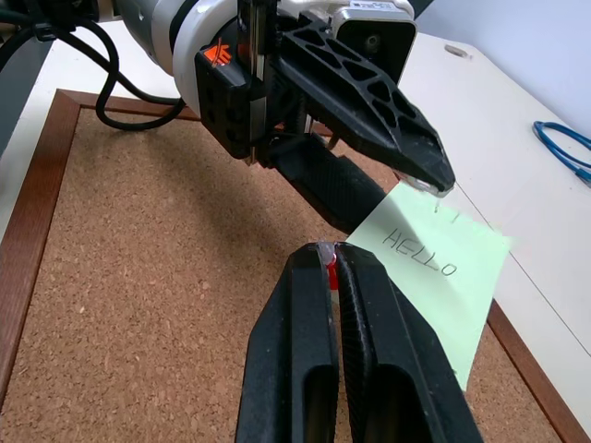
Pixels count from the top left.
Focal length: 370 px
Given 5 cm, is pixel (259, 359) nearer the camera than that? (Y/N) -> N
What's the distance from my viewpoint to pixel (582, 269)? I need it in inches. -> About 13.2 in
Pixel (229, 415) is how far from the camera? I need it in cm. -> About 15.5 cm
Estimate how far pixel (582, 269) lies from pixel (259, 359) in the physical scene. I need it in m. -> About 0.392 m
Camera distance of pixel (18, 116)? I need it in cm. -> About 26.0 cm
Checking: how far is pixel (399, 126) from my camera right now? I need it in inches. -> About 4.6 in
